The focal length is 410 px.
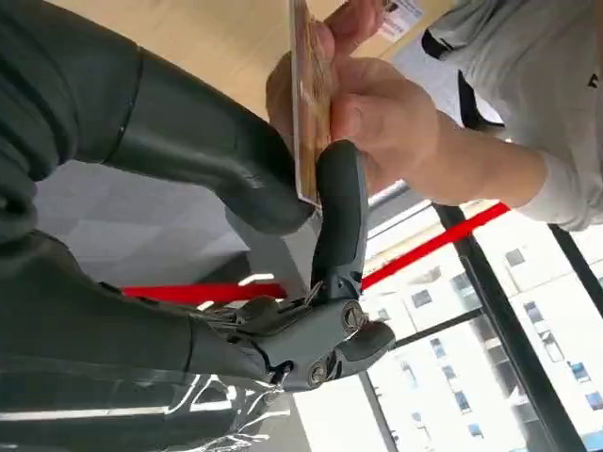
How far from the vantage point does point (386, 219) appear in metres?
3.631

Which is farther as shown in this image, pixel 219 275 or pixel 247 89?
pixel 219 275

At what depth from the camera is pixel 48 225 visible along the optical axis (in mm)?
2111

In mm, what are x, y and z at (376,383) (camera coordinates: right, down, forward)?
(731, 1537, 3911)

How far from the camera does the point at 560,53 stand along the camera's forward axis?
65.5 cm

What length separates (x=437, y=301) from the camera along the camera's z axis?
3685 millimetres

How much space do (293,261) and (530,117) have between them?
777 millimetres

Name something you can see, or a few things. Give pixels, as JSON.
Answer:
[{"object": "card", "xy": [305, 104]}]

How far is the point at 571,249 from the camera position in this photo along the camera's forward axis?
293.8 cm

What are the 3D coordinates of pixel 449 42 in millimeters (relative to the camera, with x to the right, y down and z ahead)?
(311, -384, 837)

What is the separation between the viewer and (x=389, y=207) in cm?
361.9

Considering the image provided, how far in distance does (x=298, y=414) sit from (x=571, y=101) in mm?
2864

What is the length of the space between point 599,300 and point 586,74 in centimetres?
286.5

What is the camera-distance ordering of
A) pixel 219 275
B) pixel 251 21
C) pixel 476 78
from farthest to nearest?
pixel 219 275 → pixel 476 78 → pixel 251 21

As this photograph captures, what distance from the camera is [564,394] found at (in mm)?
2830

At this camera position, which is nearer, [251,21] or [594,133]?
[251,21]

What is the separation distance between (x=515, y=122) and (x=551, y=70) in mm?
106

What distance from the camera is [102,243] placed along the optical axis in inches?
97.15
